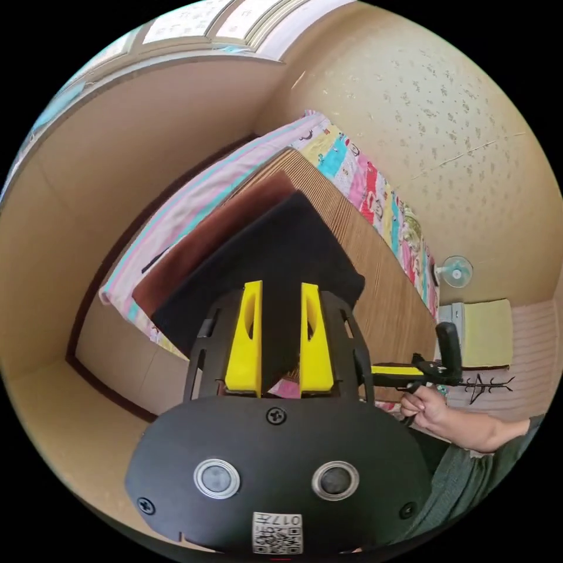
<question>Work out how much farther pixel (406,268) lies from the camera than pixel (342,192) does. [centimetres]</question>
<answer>25.4 centimeters.</answer>
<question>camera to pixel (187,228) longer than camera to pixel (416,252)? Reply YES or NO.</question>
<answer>NO.</answer>
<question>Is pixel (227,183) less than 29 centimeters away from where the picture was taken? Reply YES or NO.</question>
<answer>NO.</answer>
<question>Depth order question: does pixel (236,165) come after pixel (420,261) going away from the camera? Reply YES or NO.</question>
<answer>NO.</answer>
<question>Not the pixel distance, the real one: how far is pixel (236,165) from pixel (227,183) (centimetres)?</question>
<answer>11.2 centimeters.</answer>
